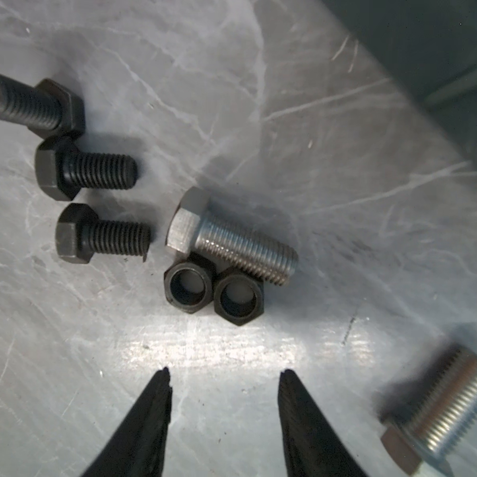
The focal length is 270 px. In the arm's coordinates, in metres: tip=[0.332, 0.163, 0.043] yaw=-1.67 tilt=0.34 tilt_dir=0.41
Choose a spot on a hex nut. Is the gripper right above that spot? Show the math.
Hex nut: pixel (239, 313)
Going straight down, the gripper lands at: (233, 335)
Offset right in the picture ≈ 0.004 m
Offset up in the picture ≈ 0.016 m
Picture right, in the arm's axes = (cos(yaw), sin(yaw)) = (cos(-1.67), sin(-1.67)) = (-0.099, -0.995)
Picture up, in the arm's axes = (-sin(yaw), cos(yaw)) = (0.995, -0.099)
Move = offset right × picture right + offset up × picture up = 0.004 × (-0.099, -0.995) + 0.016 × (0.995, -0.099) = (0.016, -0.006) m
Target = tip + move = (0.332, 0.163) + (0.016, -0.006) = (0.348, 0.157) m
Distance to move = √(0.016² + (-0.006)²) = 0.017 m
Lined up (within 0.02 m)? 0.017 < 0.02, so yes
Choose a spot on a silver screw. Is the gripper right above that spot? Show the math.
Silver screw: pixel (199, 232)
Going straight down, the gripper lands at: (233, 335)
Offset right in the picture ≈ -0.009 m
Offset up in the picture ≈ 0.049 m
Picture right, in the arm's axes = (cos(yaw), sin(yaw)) = (cos(-1.67), sin(-1.67)) = (-0.099, -0.995)
Picture up, in the arm's axes = (-sin(yaw), cos(yaw)) = (0.995, -0.099)
Move = offset right × picture right + offset up × picture up = -0.009 × (-0.099, -0.995) + 0.049 × (0.995, -0.099) = (0.050, 0.004) m
Target = tip + move = (0.332, 0.163) + (0.050, 0.004) = (0.382, 0.167) m
Distance to move = √(0.050² + 0.004²) = 0.050 m
Lined up (within 0.02 m)? 0.050 ≥ 0.02, so no
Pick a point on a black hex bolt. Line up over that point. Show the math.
Black hex bolt: pixel (86, 235)
Going straight down, the gripper lands at: (233, 335)
Offset right in the picture ≈ -0.058 m
Offset up in the picture ≈ 0.046 m
Picture right, in the arm's axes = (cos(yaw), sin(yaw)) = (cos(-1.67), sin(-1.67)) = (-0.099, -0.995)
Picture up, in the arm's axes = (-sin(yaw), cos(yaw)) = (0.995, -0.099)
Move = offset right × picture right + offset up × picture up = -0.058 × (-0.099, -0.995) + 0.046 × (0.995, -0.099) = (0.052, 0.053) m
Target = tip + move = (0.332, 0.163) + (0.052, 0.053) = (0.384, 0.216) m
Distance to move = √(0.052² + 0.053²) = 0.074 m
Lined up before moving (within 0.02 m)? 0.074 ≥ 0.02, so no
